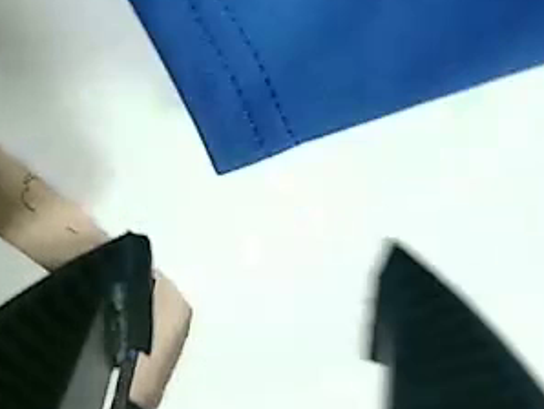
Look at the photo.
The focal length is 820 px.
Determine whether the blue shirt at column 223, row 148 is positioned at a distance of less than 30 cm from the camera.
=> yep
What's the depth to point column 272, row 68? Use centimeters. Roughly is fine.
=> 16 cm
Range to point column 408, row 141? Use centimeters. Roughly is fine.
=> 18 cm
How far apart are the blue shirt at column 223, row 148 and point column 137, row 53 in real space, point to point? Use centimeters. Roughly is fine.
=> 3 cm
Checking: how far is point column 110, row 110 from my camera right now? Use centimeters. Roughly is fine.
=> 18 cm
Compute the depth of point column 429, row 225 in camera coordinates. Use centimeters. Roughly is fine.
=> 19 cm
